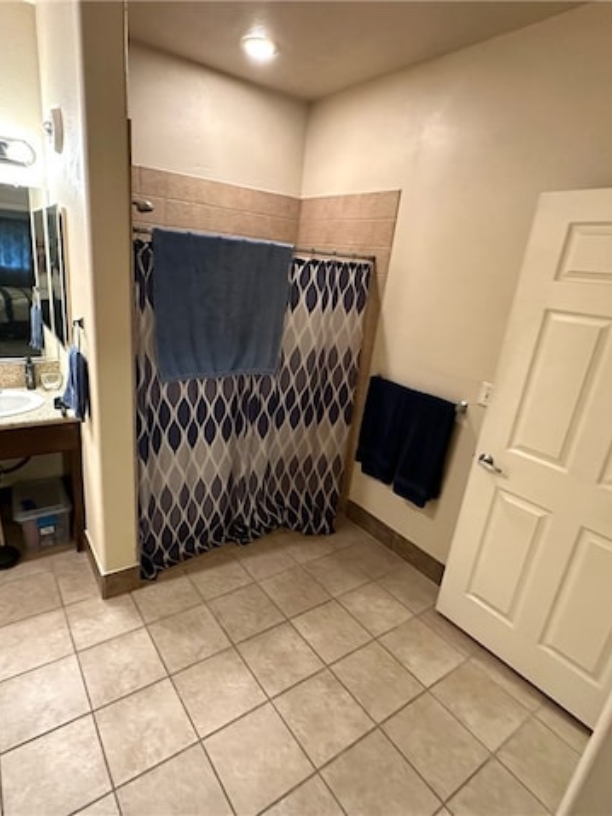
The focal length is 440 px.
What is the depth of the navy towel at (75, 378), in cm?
189.1
